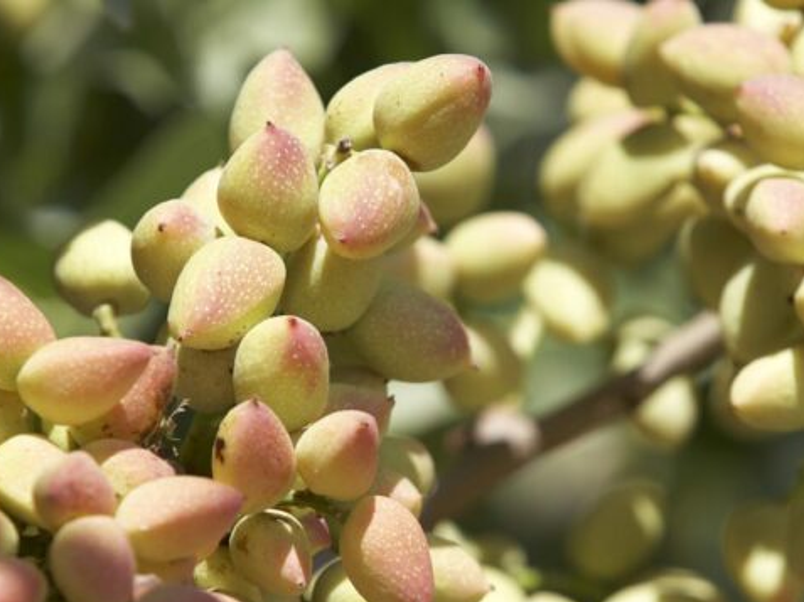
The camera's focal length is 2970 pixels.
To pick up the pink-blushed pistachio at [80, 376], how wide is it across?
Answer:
1.2 centimeters.
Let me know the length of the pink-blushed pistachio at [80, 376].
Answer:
2.0 centimeters.
